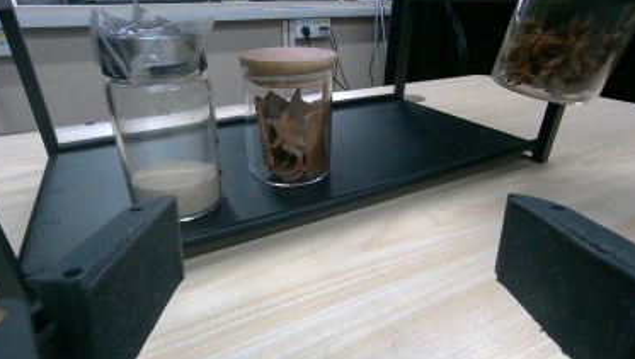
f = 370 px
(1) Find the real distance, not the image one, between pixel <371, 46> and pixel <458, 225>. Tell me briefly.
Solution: It's about 68.9 inches.
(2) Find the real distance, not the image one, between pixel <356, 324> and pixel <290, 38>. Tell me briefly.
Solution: It's about 64.7 inches.
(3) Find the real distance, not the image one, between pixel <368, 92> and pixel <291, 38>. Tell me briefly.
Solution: It's about 47.3 inches.
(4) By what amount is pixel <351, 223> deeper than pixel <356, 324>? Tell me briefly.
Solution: By about 3.0 inches.
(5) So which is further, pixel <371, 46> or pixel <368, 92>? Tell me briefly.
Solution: The farther one is pixel <371, 46>.
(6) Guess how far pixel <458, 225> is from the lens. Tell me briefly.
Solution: Its depth is about 9.6 inches.
